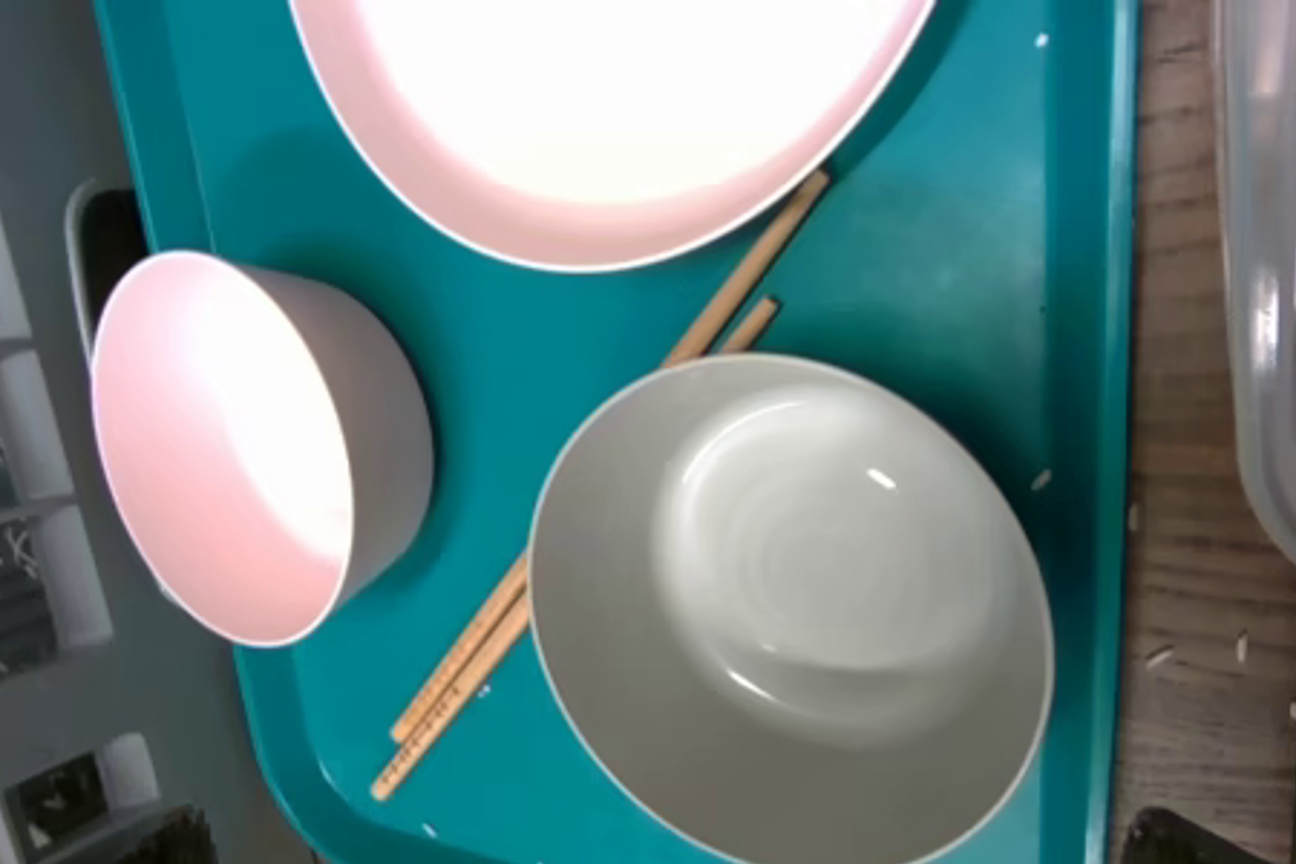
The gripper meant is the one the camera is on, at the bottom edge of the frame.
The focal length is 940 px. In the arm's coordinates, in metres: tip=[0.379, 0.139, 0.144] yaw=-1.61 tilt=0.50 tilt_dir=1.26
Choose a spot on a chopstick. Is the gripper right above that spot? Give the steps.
Chopstick: pixel (502, 620)
Going straight down, the gripper lands at: (952, 506)
Gap right in the picture ≈ -0.136 m
Gap up in the picture ≈ -0.058 m
Picture right, in the arm's axes = (cos(yaw), sin(yaw)) = (cos(-1.61), sin(-1.61)) = (-0.039, -0.999)
Picture up, in the arm's axes = (-sin(yaw), cos(yaw)) = (0.999, -0.039)
Move = gap right × picture right + gap up × picture up = -0.136 × (-0.039, -0.999) + (-0.058) × (0.999, -0.039) = (-0.053, 0.138) m
Target = tip + move = (0.379, 0.139) + (-0.053, 0.138) = (0.326, 0.277) m
Distance to move = √((-0.053)² + 0.138²) = 0.148 m
Lined up (within 0.02 m)? 0.148 ≥ 0.02, so no
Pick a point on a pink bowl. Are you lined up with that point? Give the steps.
Pink bowl: pixel (586, 128)
Going straight down, the gripper lands at: (952, 506)
Gap right in the picture ≈ -0.100 m
Gap up in the picture ≈ 0.085 m
Picture right, in the arm's axes = (cos(yaw), sin(yaw)) = (cos(-1.61), sin(-1.61)) = (-0.039, -0.999)
Picture up, in the arm's axes = (-sin(yaw), cos(yaw)) = (0.999, -0.039)
Move = gap right × picture right + gap up × picture up = -0.100 × (-0.039, -0.999) + 0.085 × (0.999, -0.039) = (0.089, 0.097) m
Target = tip + move = (0.379, 0.139) + (0.089, 0.097) = (0.468, 0.236) m
Distance to move = √(0.089² + 0.097²) = 0.132 m
Lined up (within 0.02 m)? 0.132 ≥ 0.02, so no
